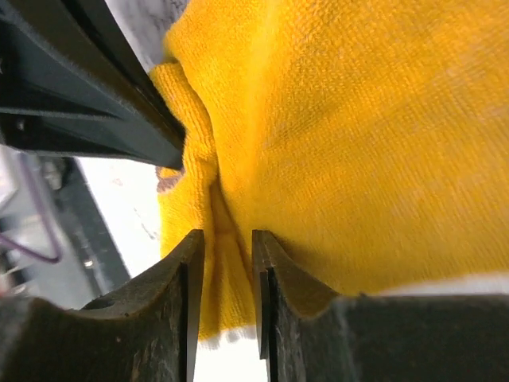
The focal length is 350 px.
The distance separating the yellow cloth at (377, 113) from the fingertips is 8 centimetres.
